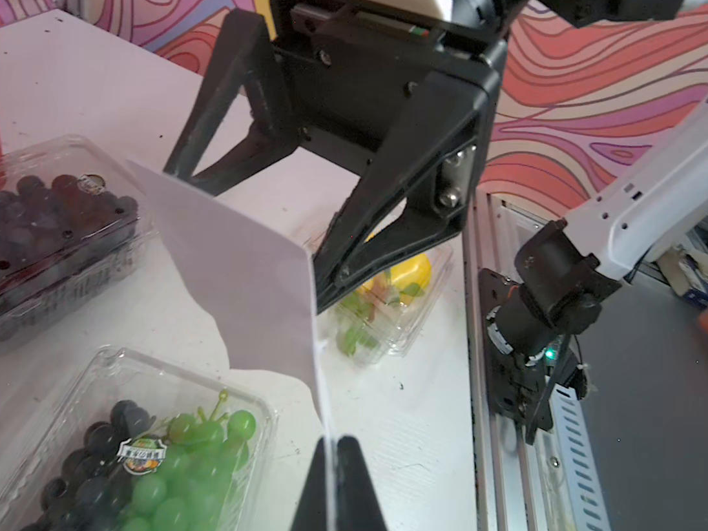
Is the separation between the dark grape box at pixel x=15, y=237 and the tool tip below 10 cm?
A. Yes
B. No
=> B. No
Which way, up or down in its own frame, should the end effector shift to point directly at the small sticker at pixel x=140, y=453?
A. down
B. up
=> A. down
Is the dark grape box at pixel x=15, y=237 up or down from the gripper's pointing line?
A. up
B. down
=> B. down
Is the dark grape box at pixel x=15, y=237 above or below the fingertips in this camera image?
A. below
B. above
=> B. above
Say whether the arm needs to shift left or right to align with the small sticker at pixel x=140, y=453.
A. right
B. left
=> B. left
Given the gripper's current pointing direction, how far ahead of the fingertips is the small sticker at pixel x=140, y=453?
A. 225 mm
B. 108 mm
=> B. 108 mm
